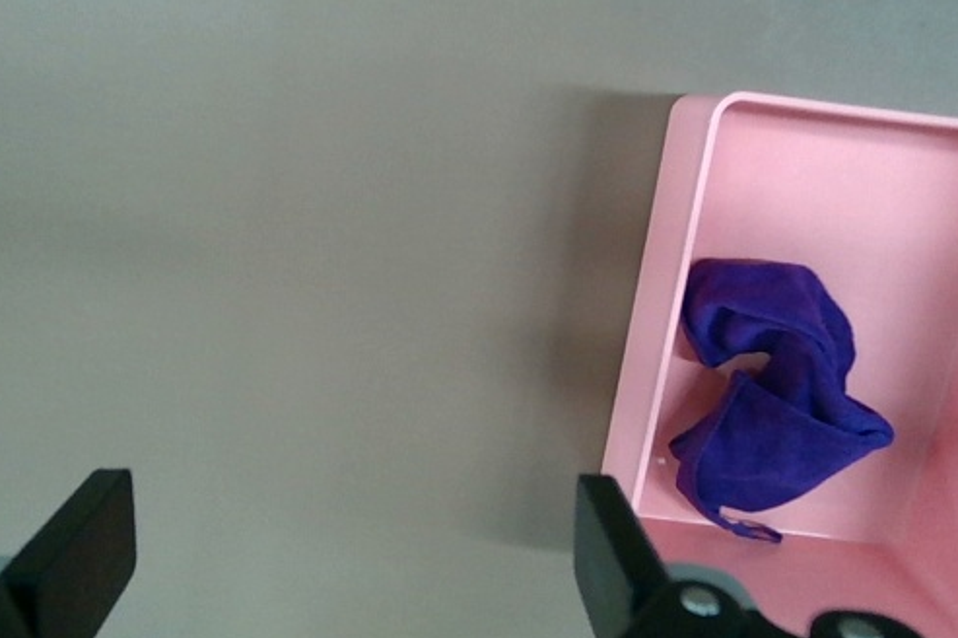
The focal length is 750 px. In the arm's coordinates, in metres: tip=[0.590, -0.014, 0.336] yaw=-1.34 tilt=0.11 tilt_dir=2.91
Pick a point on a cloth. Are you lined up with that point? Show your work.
Cloth: pixel (768, 399)
Going straight down, the gripper lands at: (415, 199)
Error right in the picture ≈ 0.221 m
Error up in the picture ≈ -0.119 m
Picture right, in the arm's axes = (cos(yaw), sin(yaw)) = (cos(-1.34), sin(-1.34)) = (0.229, -0.973)
Picture up, in the arm's axes = (-sin(yaw), cos(yaw)) = (0.973, 0.229)
Move = error right × picture right + error up × picture up = 0.221 × (0.229, -0.973) + (-0.119) × (0.973, 0.229) = (-0.065, -0.242) m
Goal = tip + move = (0.590, -0.014) + (-0.065, -0.242) = (0.525, -0.256) m
Distance to move = √((-0.065)² + (-0.242)²) = 0.251 m
Lined up (within 0.02 m)? 0.251 ≥ 0.02, so no
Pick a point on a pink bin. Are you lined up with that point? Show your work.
Pink bin: pixel (642, 331)
Going straight down, the gripper lands at: (415, 199)
Error right in the picture ≈ 0.144 m
Error up in the picture ≈ -0.080 m
Picture right, in the arm's axes = (cos(yaw), sin(yaw)) = (cos(-1.34), sin(-1.34)) = (0.229, -0.973)
Picture up, in the arm's axes = (-sin(yaw), cos(yaw)) = (0.973, 0.229)
Move = error right × picture right + error up × picture up = 0.144 × (0.229, -0.973) + (-0.080) × (0.973, 0.229) = (-0.045, -0.158) m
Goal = tip + move = (0.590, -0.014) + (-0.045, -0.158) = (0.545, -0.172) m
Distance to move = √((-0.045)² + (-0.158)²) = 0.164 m
Lined up (within 0.02 m)? 0.164 ≥ 0.02, so no
